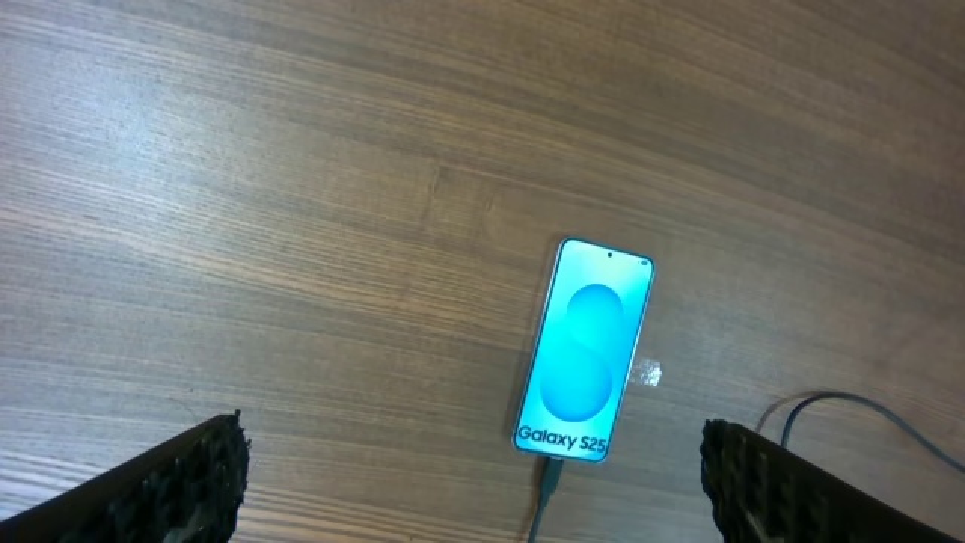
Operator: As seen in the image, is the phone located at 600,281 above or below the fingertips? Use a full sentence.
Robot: In the image, the phone located at 600,281 is above the fingertips.
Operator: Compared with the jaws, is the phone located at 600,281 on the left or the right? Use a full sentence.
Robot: In this image, the phone located at 600,281 sits on the gripper's right.
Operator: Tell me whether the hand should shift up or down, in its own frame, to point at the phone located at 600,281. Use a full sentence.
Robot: In the tool frame, the vertical direction toward the phone located at 600,281 is down.
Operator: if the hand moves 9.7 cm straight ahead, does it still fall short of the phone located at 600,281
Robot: yes
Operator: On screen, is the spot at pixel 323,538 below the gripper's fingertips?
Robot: Yes.
